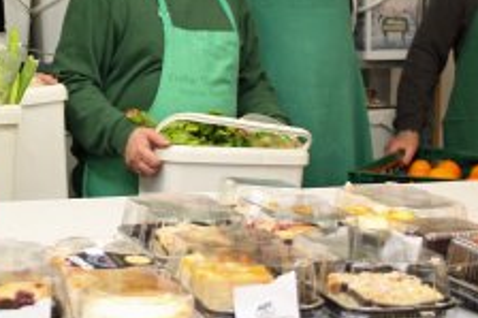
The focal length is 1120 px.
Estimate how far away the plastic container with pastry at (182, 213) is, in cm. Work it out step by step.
Endpoints: (120, 221), (233, 220)
Real span ≈ 17.3 cm
Apparent span = √((233 - 120)² + (221 - 220)²) = 113 px
Distance from the camera = focal length × real span / apparent span = 1120 × 17.3 / 113 = 171.5 cm
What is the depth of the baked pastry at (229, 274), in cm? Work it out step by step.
Endpoints: (179, 268), (274, 278)
Real span ≈ 12.1 cm
Apparent span = √((274 - 179)² + (278 - 268)²) = 96 px
Distance from the camera = focal length × real span / apparent span = 1120 × 12.1 / 96 = 141.2 cm
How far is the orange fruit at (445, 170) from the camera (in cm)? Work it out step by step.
Endpoints: (428, 172), (461, 174)
Real span ≈ 9.7 cm
Apparent span = √((461 - 428)² + (174 - 172)²) = 33 px
Distance from the camera = focal length × real span / apparent span = 1120 × 9.7 / 33 = 329.2 cm
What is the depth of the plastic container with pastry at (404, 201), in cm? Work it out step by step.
Endpoints: (341, 202), (461, 203)
Real span ≈ 19.9 cm
Apparent span = √((461 - 341)² + (203 - 202)²) = 120 px
Distance from the camera = focal length × real span / apparent span = 1120 × 19.9 / 120 = 185.7 cm
